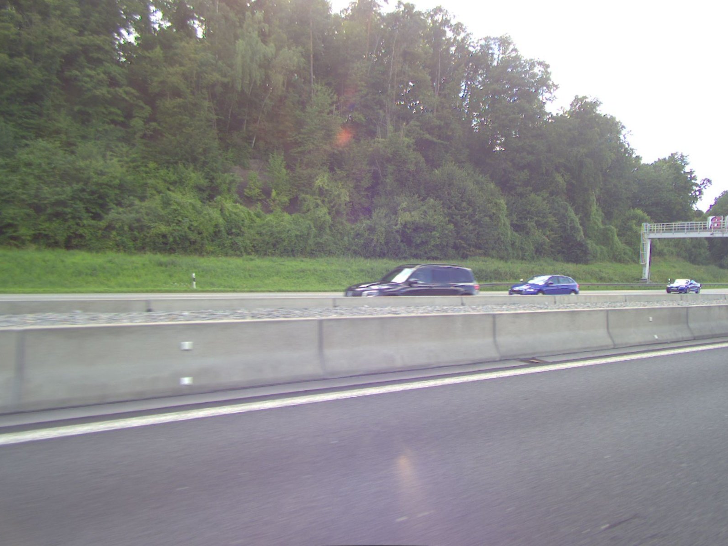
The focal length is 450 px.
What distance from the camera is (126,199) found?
38.8 meters

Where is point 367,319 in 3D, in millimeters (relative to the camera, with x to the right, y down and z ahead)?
(65, 698, 7053)

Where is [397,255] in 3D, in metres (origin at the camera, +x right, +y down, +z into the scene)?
(4.02, -2.02, 52.17)

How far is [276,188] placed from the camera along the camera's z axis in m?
51.2

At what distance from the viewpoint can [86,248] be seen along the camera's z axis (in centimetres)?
3616

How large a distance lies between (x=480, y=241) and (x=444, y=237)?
5.63m

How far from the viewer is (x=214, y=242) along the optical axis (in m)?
42.0

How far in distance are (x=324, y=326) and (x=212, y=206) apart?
39.0m

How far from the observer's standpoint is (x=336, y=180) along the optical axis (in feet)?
190

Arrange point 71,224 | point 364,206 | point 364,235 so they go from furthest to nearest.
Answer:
1. point 364,206
2. point 364,235
3. point 71,224

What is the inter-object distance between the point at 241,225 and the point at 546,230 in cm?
4599

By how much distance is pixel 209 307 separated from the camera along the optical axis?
810 centimetres

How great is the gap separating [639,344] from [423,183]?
173ft

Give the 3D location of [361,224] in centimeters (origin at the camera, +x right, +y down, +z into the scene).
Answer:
(-20, -516, 4979)

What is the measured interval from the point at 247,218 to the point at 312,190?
39.6 ft

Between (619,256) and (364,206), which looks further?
(619,256)

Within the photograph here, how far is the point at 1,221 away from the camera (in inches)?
1333

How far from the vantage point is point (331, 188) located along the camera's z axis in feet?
167

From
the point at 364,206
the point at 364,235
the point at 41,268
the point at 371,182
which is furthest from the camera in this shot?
the point at 371,182

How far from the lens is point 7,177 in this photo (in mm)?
33730

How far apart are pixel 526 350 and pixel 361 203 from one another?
173 ft

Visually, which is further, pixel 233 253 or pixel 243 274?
pixel 233 253

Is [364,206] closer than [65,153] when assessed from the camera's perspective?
No
